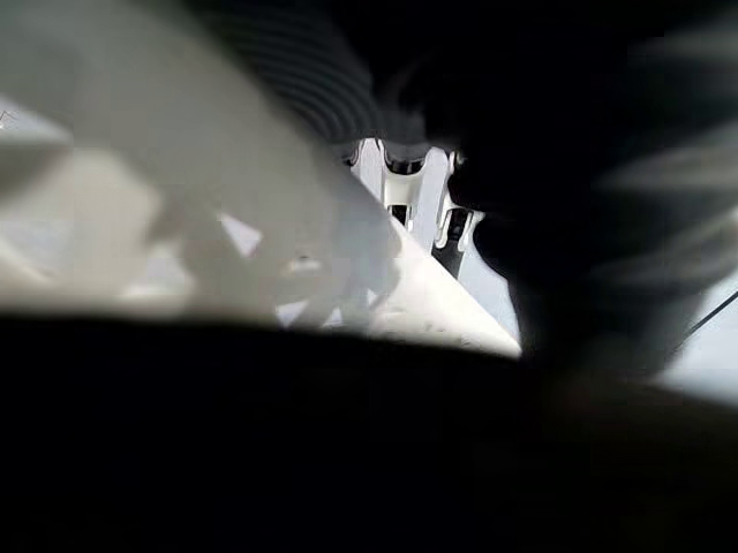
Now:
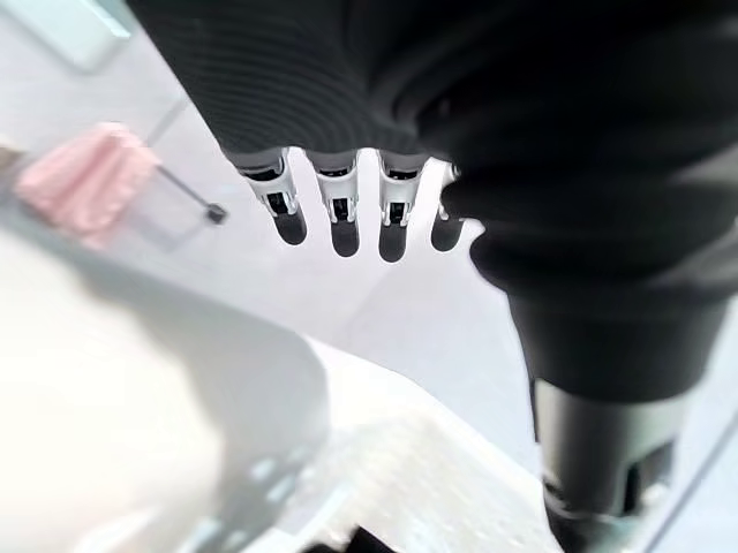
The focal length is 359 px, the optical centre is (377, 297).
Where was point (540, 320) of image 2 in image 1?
on the gripper
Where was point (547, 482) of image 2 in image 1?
on the gripper
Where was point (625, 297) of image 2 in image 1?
on the gripper
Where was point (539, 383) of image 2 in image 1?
on the gripper
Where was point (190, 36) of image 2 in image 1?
on the gripper
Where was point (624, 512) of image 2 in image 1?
on the gripper
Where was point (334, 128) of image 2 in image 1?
on the gripper
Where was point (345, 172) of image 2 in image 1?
on the gripper
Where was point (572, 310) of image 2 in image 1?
on the gripper
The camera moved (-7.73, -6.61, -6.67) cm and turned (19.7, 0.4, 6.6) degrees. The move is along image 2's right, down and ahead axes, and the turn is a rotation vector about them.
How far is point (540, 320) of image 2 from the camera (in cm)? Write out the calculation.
Same point in image 1: it moves with the camera, so can't triangulate
Estimated depth ~ 5.7 cm
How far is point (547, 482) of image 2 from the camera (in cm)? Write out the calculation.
Same point in image 1: it moves with the camera, so can't triangulate
Estimated depth ~ 7.7 cm
